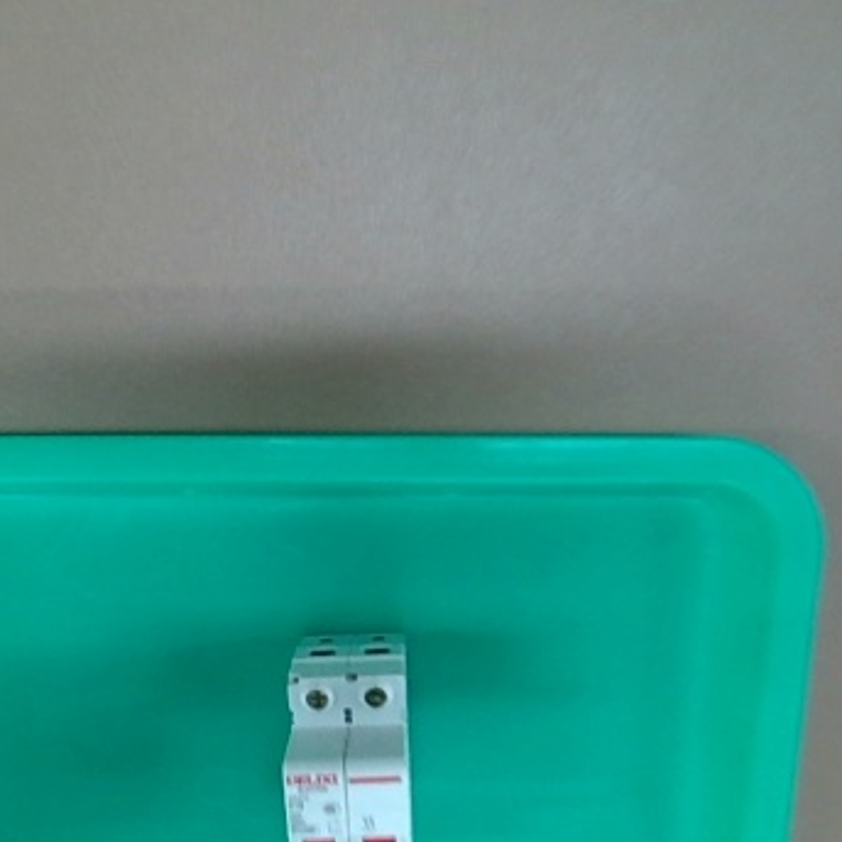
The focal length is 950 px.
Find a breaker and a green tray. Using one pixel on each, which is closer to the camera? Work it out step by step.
Breaker: at (346, 757), depth: about 26.9 cm
Green tray: at (30, 635), depth: about 32.5 cm
Depths: 26.9 < 32.5
Answer: breaker
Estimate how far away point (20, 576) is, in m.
0.320
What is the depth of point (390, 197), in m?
0.287
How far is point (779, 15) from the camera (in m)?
0.272
